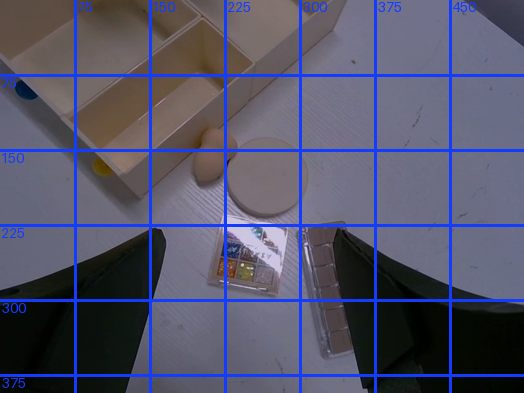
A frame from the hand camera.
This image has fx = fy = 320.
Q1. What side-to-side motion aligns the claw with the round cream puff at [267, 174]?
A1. 1.1 centimetres to the right

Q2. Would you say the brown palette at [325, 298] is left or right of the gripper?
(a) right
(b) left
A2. a

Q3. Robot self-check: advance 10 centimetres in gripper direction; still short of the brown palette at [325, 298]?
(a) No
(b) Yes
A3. a

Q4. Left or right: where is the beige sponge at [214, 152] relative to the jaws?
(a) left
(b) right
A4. a

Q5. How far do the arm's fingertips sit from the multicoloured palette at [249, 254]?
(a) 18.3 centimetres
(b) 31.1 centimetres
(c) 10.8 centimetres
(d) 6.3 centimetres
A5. a

